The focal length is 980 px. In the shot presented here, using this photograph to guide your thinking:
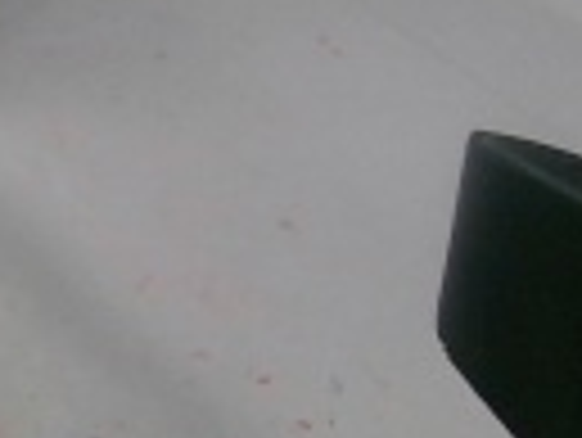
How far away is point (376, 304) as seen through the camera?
0.238 m

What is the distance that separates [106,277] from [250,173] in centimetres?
5.7

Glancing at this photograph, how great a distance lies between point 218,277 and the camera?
21.8 centimetres

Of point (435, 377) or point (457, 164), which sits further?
point (457, 164)

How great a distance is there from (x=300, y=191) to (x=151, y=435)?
87 millimetres

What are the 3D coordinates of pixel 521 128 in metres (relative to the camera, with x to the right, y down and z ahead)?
(0.067, -0.028, 0.322)

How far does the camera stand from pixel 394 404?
0.221 m

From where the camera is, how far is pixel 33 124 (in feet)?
0.719

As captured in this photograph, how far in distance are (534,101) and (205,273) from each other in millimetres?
161

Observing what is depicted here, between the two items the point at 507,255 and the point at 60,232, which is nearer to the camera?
the point at 507,255

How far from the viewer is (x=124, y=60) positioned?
0.820 feet

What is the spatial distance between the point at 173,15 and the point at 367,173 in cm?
6.8

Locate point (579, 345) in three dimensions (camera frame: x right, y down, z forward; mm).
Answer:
(24, 11, 93)

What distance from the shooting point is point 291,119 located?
10.59 inches

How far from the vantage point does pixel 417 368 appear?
232 mm

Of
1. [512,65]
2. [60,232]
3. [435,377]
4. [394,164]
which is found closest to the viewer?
[60,232]

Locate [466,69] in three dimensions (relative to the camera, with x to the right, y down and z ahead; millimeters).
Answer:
(53, -48, 332)

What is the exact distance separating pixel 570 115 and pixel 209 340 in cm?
18.2

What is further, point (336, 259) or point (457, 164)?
point (457, 164)

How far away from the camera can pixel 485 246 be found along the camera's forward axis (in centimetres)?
10.4

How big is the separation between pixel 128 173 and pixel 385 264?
67mm

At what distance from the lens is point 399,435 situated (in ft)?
0.709

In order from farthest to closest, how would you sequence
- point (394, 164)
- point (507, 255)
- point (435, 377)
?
point (394, 164)
point (435, 377)
point (507, 255)
